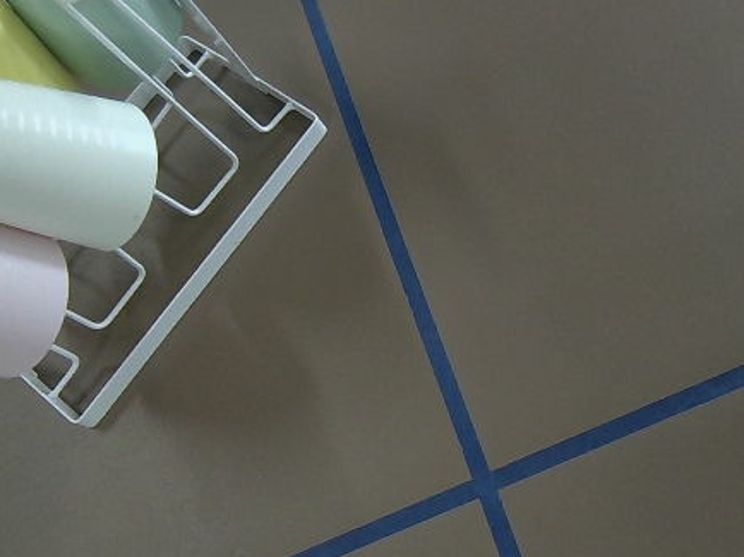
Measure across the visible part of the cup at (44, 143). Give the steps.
True size ≈ 6.5 cm
Endpoints: (28, 230), (55, 90)
Apparent size = sqrt((55 - 28)^2 + (230 - 90)^2) = 143 px
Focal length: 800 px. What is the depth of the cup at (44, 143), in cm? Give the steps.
Depth = focal length * true size / apparent size = 800 * 6.5 / 143 = 36.4 cm
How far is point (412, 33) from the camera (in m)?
0.49
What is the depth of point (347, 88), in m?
0.49
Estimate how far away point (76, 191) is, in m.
0.37
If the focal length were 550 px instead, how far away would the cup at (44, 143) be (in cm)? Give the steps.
Depth = focal length * true size / apparent size = 550 * 6.5 / 143 = 25.0 cm
